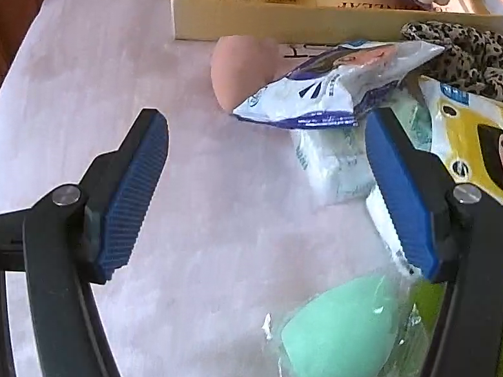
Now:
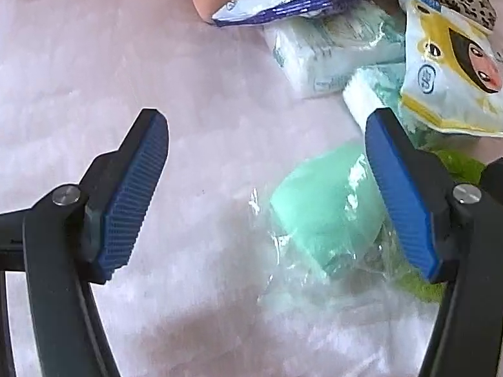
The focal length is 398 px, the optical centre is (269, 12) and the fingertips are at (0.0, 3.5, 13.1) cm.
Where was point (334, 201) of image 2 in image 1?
[347, 335]
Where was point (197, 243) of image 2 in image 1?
[209, 361]
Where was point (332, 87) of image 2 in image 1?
[356, 193]
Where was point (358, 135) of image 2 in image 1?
[380, 256]
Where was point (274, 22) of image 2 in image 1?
[298, 129]
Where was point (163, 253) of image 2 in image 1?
[177, 365]
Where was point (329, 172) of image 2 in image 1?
[345, 304]
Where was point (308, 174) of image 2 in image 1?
[324, 305]
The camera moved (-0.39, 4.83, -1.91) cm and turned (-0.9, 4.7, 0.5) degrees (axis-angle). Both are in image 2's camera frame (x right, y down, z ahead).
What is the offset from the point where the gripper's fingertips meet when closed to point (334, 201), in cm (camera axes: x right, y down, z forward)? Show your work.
In image 1: (347, 335)
Lens distortion: too large to triangulate
Estimated depth ≈ 11.8 cm
Right of the camera ≈ 2.1 cm
Down from the camera ≈ 6.1 cm
From the fingertips = (right, down, depth) − fingertips = (2.1, 6.1, 11.8) − (0.0, 3.5, 13.1) = (2.1, 2.6, -1.3) cm
Is that point where the fingertips would close? no
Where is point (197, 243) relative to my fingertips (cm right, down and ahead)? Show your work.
In image 1: (209, 361)
Lens distortion: too large to triangulate
Estimated depth ≈ 13.2 cm
Right of the camera ≈ -2.8 cm
Down from the camera ≈ 8.8 cm
From the fingertips = (right, down, depth) − fingertips = (-2.8, 8.8, 13.2) − (0.0, 3.5, 13.1) = (-2.8, 5.3, 0.1) cm
Is that point where the fingertips would close? no
